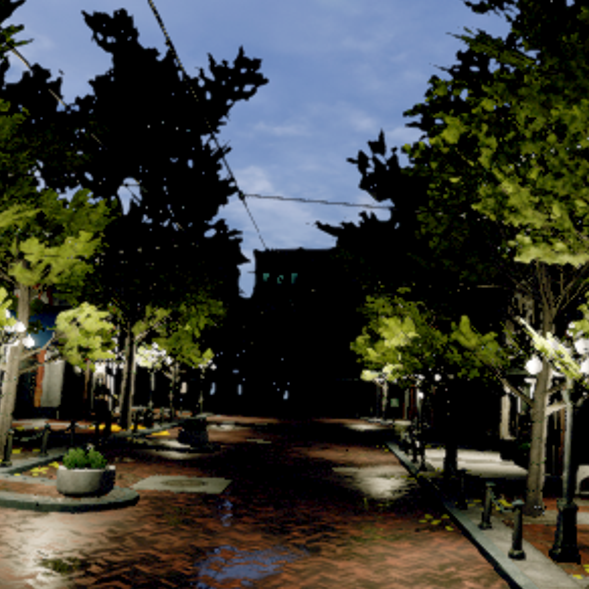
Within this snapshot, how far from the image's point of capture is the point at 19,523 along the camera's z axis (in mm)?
11223

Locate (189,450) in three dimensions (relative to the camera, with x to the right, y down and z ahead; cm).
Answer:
(-332, 522, 2199)

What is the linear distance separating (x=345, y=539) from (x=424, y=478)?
7.21 meters

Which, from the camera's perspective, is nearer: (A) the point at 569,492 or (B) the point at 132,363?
(A) the point at 569,492

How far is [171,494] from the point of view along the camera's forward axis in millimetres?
14283

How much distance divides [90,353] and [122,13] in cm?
1510

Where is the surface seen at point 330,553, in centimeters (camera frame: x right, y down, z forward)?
(62, 402, 985)

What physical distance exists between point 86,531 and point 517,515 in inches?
270

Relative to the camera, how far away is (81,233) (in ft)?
60.4

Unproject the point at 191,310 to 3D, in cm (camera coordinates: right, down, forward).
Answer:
(-415, 75, 2851)

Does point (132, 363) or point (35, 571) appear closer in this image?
point (35, 571)

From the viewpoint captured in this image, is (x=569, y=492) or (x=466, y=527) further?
(x=466, y=527)

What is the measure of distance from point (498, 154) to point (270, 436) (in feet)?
76.7

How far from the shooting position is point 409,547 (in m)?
10.4

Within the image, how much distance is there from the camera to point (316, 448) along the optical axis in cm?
2559

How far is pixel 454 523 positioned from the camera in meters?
12.3

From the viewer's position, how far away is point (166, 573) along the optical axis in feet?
28.3

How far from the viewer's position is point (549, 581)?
8162 mm

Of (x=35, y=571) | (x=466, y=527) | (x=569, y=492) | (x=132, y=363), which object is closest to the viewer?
(x=35, y=571)

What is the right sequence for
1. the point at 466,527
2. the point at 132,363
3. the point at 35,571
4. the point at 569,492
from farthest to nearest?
1. the point at 132,363
2. the point at 466,527
3. the point at 569,492
4. the point at 35,571

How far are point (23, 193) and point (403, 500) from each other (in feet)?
35.4

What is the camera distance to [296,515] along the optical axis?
497 inches

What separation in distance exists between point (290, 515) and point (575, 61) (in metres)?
9.46
